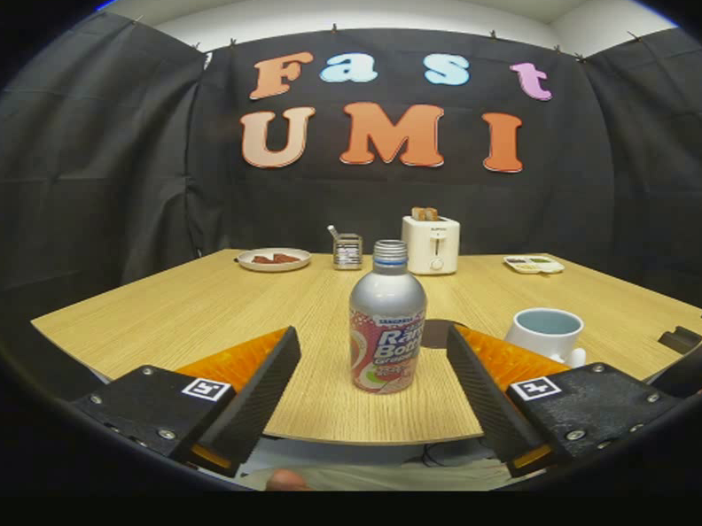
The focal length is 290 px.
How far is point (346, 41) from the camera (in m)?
0.871
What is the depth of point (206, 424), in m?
0.054
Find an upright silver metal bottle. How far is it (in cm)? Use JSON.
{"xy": [387, 327], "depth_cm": 21.4}
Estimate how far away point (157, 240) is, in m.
0.889
